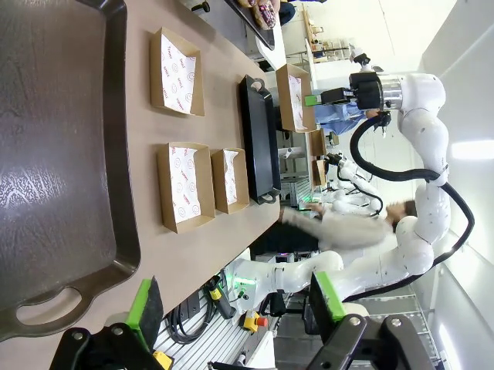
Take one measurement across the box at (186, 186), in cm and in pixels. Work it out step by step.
Physical span ≈ 15.7 cm
Edge pixels: (182, 142), (190, 229)
Span in pixels = sqrt((190 - 182)^2 + (229 - 142)^2) = 87 px
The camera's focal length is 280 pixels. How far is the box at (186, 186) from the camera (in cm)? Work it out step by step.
Distance = focal length * physical span / span in pixels = 280 * 15.7 / 87 = 50.5 cm
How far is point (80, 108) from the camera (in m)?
0.290
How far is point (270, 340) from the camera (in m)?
1.229
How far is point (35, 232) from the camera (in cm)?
22.9
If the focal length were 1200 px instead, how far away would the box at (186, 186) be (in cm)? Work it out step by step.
Distance = focal length * physical span / span in pixels = 1200 * 15.7 / 87 = 216.6 cm
